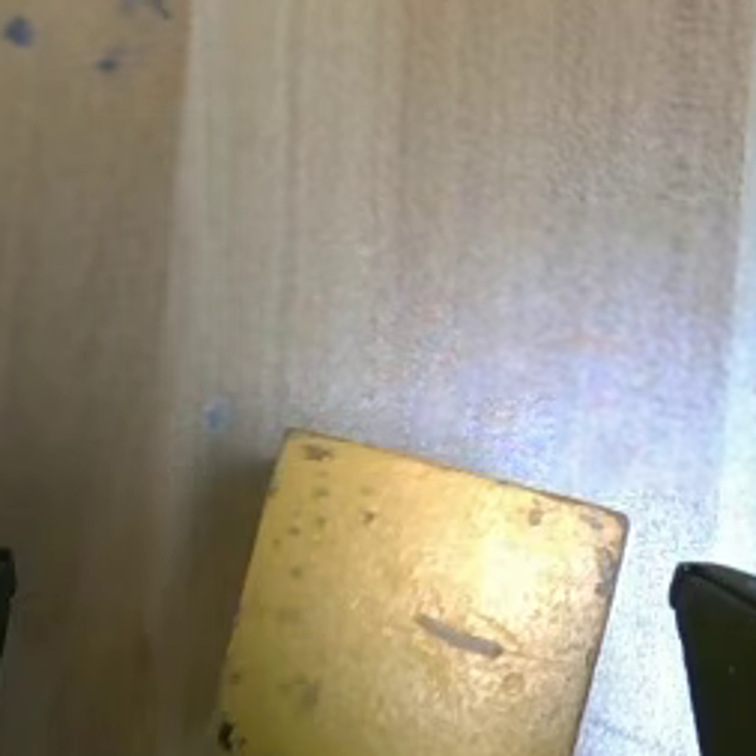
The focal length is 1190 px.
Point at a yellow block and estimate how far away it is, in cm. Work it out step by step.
Pixel: (425, 599)
Edges: (242, 592), (587, 678)
Size in pixels = sqrt((587 - 242)**2 + (678 - 592)**2) = 356 px
Actual size ~ 3.6 cm
Distance from the camera = focal length * actual size / size in pixels = 1190 * 3.6 / 356 = 12.0 cm
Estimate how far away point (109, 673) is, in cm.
16.3
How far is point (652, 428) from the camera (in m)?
0.16
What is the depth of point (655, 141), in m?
0.16
